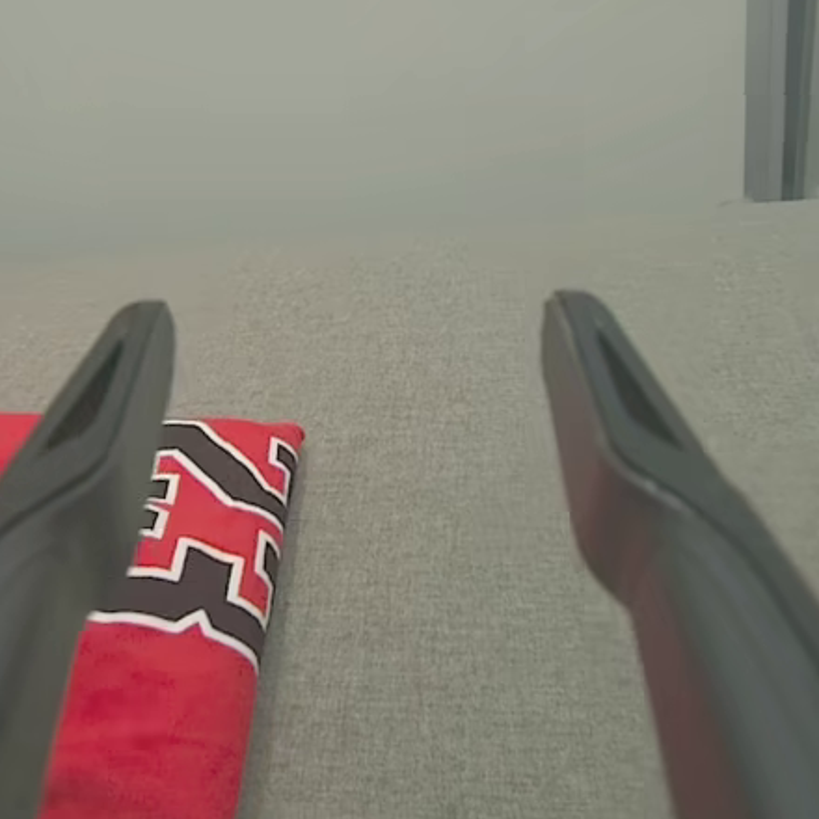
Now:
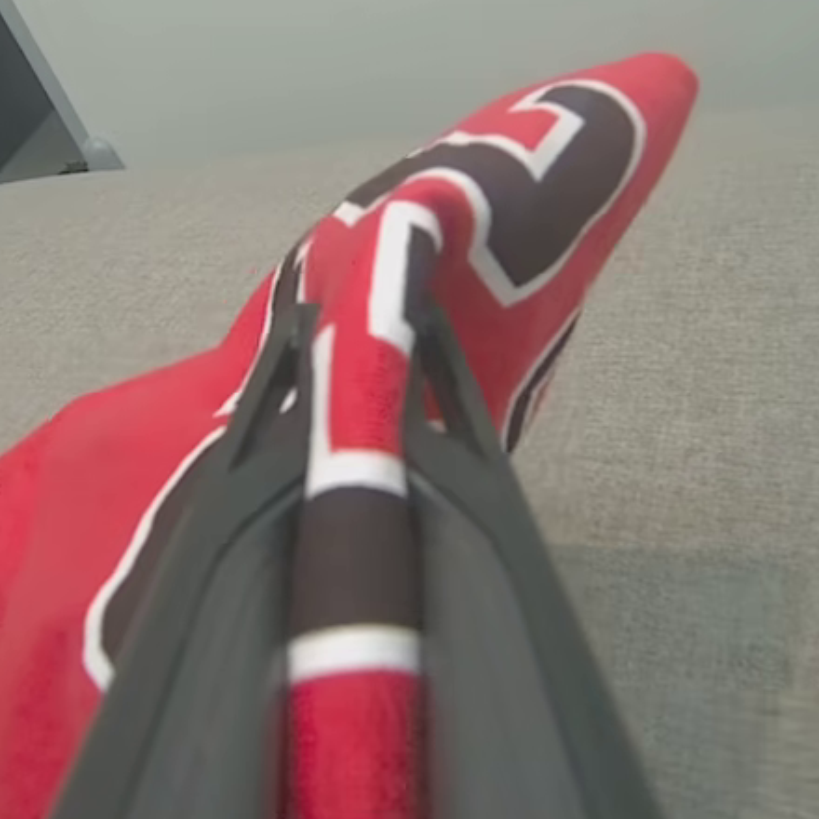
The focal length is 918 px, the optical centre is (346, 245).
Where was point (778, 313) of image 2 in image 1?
[321, 327]
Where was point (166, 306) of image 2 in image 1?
out of view
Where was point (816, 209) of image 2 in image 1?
[356, 276]
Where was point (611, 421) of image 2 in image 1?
[212, 387]
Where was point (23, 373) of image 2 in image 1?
out of view
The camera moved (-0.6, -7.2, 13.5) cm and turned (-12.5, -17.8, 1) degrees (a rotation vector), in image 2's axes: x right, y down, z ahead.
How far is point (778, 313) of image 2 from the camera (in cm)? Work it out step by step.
Match in image 1: (321, 327)
Lens distortion: small
Corrected for the turn = (321, 327) rotated by (12.5, 17.8, -1) degrees = (615, 121)
Disparity in y = 121 − 313 = -192 px
Pixels from centre = 121 − 245 = -124 px
Depth = (focal length × move down − pixels from centre × move ahead) / disparity = (918 × (-7.2) − (-124) × 13.5) / (-192) = (-6609.6 − (-1674)) / (-192) = -4935.6 / (-192) = 25.7 cm
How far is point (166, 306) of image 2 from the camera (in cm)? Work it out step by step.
Match in image 1: out of view, so can't triangulate
Depth ≈ 37.4 cm
